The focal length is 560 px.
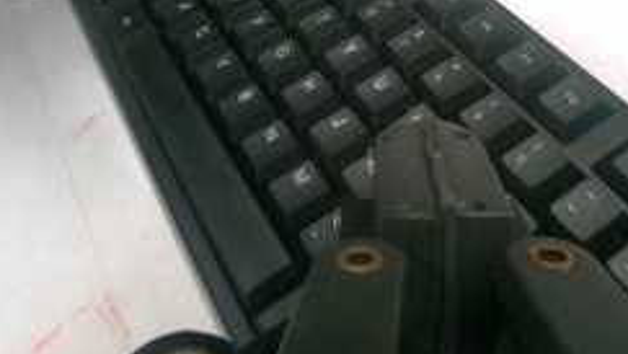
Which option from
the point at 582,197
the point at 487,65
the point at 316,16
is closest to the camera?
the point at 582,197

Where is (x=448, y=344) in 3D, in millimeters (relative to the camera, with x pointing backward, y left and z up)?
(-79, -19, -24)

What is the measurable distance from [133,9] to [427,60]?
11.9cm

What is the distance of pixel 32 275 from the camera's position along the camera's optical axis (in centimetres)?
18.7

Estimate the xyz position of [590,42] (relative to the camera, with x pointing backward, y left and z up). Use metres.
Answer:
(-0.193, -0.101, 0.049)

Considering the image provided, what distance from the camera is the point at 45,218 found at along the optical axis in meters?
0.20

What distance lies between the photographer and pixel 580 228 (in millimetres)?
134

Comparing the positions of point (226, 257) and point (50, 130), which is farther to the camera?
point (50, 130)

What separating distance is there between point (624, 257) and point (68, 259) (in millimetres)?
162

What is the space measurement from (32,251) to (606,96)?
0.18 meters

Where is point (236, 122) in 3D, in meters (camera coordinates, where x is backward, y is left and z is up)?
(-0.178, 0.024, 0.017)

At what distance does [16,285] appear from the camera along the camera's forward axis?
18.7cm

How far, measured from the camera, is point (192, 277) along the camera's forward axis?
6.91 inches

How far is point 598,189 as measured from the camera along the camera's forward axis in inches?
5.45

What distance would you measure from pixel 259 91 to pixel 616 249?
114 millimetres

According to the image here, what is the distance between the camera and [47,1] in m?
0.26

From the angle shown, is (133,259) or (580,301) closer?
(580,301)

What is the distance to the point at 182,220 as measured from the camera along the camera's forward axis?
17.1 cm

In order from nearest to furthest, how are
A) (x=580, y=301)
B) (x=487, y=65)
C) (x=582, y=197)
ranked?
1. (x=580, y=301)
2. (x=582, y=197)
3. (x=487, y=65)

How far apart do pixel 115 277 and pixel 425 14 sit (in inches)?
5.17

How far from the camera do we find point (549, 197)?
14.3 cm

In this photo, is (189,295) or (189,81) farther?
(189,81)

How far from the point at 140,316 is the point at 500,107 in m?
0.12
